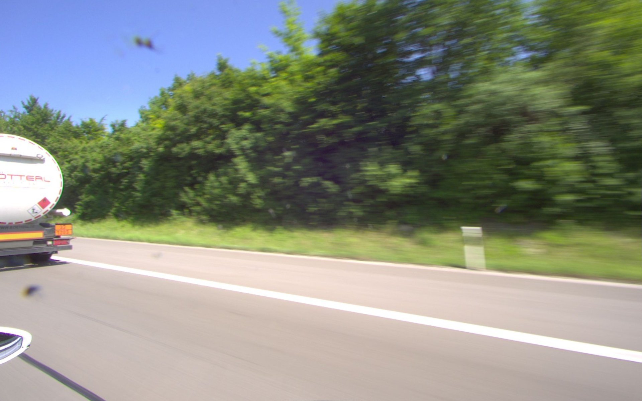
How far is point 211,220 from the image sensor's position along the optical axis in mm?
19801

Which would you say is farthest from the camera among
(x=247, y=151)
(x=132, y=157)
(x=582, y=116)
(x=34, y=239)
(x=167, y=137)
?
(x=132, y=157)

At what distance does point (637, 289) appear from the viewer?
6472 millimetres

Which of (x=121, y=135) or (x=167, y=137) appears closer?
(x=167, y=137)

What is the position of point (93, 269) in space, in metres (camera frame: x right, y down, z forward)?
(-5.93, 1.56, 8.56)

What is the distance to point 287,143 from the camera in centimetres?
1746

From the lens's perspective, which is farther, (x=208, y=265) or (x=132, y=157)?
(x=132, y=157)

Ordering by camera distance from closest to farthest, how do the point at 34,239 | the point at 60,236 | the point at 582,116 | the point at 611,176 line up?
the point at 34,239
the point at 60,236
the point at 611,176
the point at 582,116

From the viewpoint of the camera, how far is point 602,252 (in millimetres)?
9240

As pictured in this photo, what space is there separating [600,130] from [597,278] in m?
5.59

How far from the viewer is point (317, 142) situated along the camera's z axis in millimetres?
15035

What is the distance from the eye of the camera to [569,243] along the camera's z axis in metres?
10.0

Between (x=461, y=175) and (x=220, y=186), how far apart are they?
12.8 metres

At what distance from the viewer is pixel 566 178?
10192 millimetres

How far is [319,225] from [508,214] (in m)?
7.79

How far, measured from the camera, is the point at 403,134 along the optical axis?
1536 cm

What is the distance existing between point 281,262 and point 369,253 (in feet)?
8.98

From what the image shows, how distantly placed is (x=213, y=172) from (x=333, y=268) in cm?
1561

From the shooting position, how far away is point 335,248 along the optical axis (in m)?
12.8

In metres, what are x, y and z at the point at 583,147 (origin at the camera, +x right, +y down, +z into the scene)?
(8.26, -1.78, 10.32)

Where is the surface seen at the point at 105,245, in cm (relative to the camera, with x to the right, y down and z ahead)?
(-944, 166, 1439)

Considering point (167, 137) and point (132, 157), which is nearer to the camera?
point (167, 137)

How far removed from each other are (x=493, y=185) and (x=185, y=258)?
10816 mm
